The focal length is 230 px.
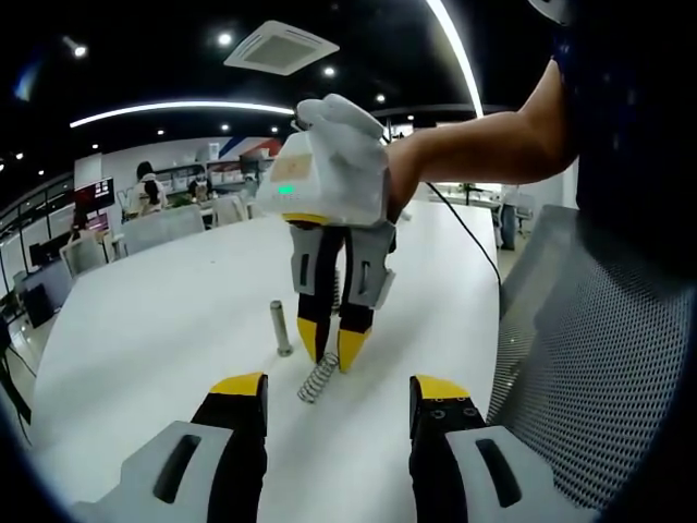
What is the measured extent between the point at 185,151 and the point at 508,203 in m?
6.330

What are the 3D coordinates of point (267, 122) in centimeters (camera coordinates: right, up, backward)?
(-182.6, 340.6, -429.1)

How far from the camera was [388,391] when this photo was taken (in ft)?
0.565

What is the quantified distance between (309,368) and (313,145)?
0.604ft

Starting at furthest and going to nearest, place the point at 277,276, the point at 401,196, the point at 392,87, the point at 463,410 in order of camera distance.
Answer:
the point at 392,87, the point at 277,276, the point at 401,196, the point at 463,410

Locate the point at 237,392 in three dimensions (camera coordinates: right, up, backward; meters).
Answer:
(-0.047, -0.053, -0.081)

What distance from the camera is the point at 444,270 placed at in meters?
0.413

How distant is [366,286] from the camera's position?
170 mm

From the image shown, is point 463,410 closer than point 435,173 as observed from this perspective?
Yes

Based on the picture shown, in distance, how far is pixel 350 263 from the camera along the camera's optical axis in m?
0.176

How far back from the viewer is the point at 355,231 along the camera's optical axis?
168 millimetres

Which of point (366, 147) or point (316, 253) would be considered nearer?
point (366, 147)

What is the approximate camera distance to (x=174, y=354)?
0.199 meters

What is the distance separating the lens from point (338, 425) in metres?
0.143

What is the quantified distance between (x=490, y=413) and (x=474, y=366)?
5.5 cm

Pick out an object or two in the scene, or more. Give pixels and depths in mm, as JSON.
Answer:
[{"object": "pin", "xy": [281, 328], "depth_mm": 204}]

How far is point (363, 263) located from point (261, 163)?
14.177 ft

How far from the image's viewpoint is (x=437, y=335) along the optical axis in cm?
24.0
